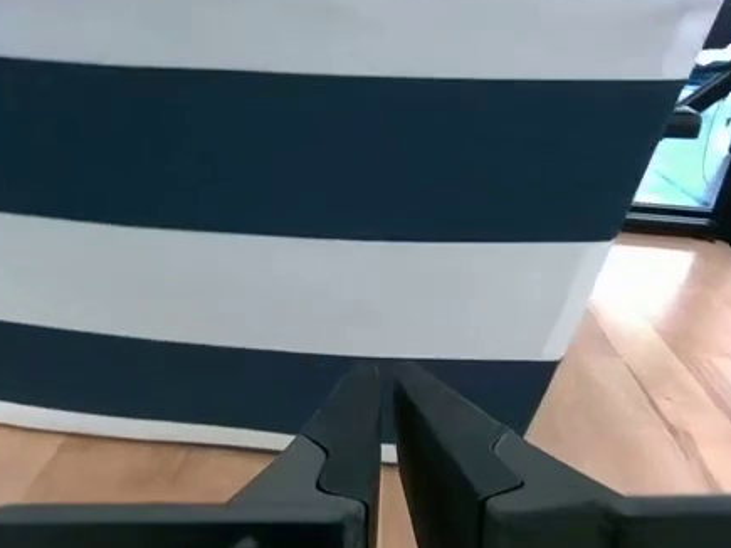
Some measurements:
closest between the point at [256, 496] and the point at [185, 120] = the point at [256, 496]
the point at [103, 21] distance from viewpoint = 178 mm
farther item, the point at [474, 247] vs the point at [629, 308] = the point at [629, 308]
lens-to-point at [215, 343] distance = 260 mm
